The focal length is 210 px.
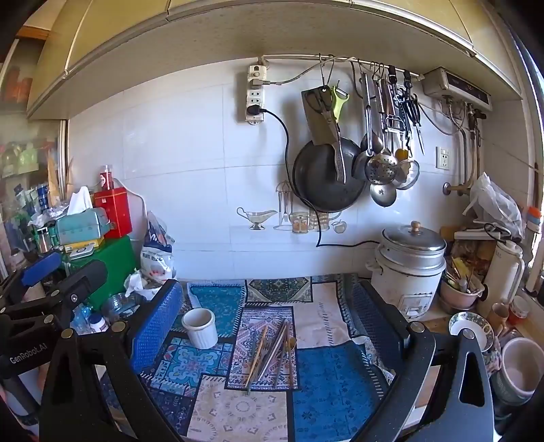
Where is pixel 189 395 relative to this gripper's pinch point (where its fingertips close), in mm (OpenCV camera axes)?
(-178, 361, 213)

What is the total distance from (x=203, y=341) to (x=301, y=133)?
0.675 meters

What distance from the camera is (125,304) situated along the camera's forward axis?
55.9cm

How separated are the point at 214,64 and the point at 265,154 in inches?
15.07

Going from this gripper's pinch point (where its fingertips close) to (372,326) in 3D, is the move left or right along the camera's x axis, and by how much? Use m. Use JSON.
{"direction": "right", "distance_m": 0.052}

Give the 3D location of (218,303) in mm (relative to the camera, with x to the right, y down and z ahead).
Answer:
(-172, 287, 712)

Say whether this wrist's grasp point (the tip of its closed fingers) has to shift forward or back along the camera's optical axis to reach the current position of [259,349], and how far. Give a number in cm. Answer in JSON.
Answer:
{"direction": "forward", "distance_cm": 37.2}

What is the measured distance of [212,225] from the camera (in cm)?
72.1

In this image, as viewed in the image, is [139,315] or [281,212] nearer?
[139,315]

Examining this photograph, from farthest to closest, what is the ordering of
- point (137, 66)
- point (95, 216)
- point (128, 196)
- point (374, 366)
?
point (128, 196)
point (95, 216)
point (137, 66)
point (374, 366)

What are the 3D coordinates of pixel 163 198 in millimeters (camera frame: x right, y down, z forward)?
(-377, -97, 702)

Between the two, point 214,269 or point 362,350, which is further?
point 214,269

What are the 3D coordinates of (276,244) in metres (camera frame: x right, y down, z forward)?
(0.035, 0.070, 0.726)

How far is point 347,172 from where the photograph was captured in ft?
1.844

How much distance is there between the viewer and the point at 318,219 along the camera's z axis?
0.690 m

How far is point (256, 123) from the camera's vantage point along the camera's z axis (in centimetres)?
61.1

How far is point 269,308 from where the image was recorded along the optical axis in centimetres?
68.7

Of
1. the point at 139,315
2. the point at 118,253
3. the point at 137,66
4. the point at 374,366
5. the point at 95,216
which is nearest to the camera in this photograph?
the point at 139,315

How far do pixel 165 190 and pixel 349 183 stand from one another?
624 millimetres

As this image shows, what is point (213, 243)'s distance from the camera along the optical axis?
29.13 inches

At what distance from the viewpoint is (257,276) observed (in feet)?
2.516

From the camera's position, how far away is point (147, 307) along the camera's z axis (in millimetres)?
83

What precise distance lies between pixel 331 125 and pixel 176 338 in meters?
0.765

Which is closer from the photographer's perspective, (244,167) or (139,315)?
(139,315)

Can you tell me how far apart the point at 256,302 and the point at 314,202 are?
406 millimetres

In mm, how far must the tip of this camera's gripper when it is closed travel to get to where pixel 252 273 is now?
653

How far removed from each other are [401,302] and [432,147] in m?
0.580
